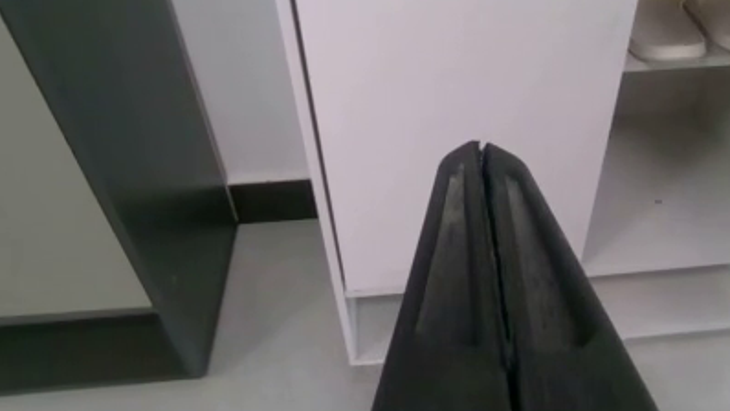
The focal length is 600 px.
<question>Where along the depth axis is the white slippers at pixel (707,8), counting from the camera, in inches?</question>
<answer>21.7 in</answer>
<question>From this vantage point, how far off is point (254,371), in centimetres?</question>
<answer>73.8 cm</answer>
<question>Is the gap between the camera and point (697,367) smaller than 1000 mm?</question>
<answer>yep</answer>
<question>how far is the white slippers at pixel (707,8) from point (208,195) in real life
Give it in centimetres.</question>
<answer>59.7 cm</answer>
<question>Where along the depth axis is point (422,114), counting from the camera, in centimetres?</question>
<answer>46.8 cm</answer>
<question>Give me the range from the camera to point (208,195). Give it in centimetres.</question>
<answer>77.5 cm</answer>
